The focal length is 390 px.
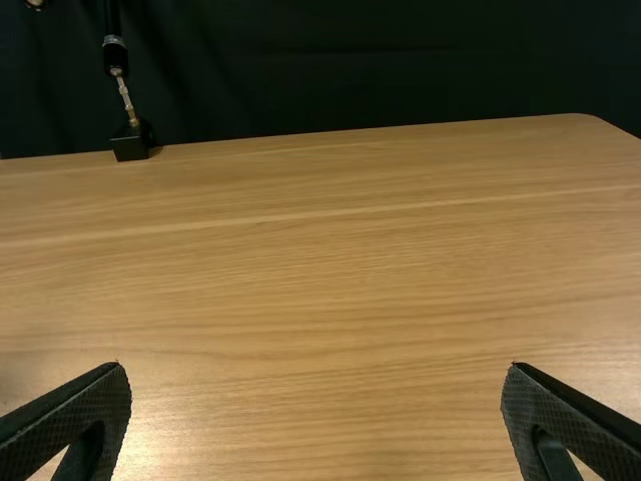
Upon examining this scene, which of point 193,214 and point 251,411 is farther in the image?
point 193,214

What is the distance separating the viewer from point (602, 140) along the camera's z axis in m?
0.53

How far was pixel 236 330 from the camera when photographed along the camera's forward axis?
296 millimetres

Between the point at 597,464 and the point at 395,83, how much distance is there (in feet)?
2.24

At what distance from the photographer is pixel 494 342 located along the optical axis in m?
0.27

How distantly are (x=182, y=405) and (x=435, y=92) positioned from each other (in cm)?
63.2

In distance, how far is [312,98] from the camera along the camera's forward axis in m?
0.68

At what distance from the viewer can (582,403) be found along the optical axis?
6.9 cm

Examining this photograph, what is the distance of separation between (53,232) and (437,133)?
0.52 m

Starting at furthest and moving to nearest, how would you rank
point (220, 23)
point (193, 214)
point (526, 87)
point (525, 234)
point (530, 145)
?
point (526, 87) > point (220, 23) > point (530, 145) > point (193, 214) > point (525, 234)

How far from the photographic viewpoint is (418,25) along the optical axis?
616 millimetres

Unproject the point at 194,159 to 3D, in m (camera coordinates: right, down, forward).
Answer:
(-0.170, -0.117, 0.553)

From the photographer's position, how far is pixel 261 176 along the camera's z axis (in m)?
0.50

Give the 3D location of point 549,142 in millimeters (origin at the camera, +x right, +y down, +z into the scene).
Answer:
(324, -137, 531)

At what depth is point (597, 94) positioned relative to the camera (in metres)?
0.67

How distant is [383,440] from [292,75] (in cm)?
59.7

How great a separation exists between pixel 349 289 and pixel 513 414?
9.30 inches

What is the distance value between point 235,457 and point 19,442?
0.596 feet

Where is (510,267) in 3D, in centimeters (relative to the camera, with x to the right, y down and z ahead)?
(17.0, 2.1, 33.4)

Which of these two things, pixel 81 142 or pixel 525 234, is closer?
pixel 525 234

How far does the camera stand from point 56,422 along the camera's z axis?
71 millimetres

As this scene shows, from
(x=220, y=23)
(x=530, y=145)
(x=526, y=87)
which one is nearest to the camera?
(x=530, y=145)

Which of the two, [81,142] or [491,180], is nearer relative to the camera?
[491,180]
